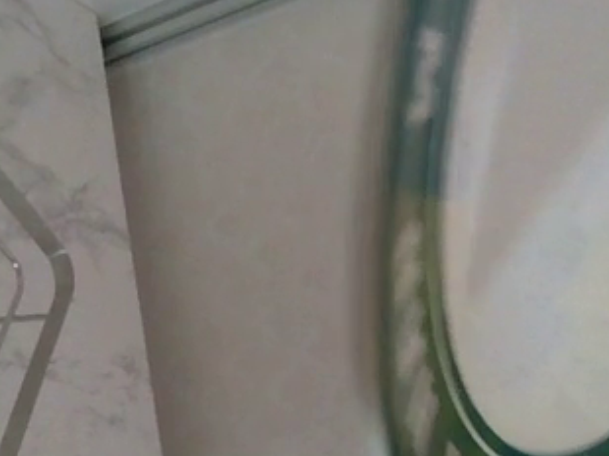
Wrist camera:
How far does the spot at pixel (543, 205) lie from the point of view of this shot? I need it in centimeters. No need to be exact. roughly 13 cm
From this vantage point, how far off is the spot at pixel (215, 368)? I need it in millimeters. roughly 727 mm
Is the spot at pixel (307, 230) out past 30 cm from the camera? yes
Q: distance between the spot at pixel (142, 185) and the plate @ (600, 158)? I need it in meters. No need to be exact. roughly 0.68 m
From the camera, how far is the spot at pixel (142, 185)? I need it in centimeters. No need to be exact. roughly 78 cm
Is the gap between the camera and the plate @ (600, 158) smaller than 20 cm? yes
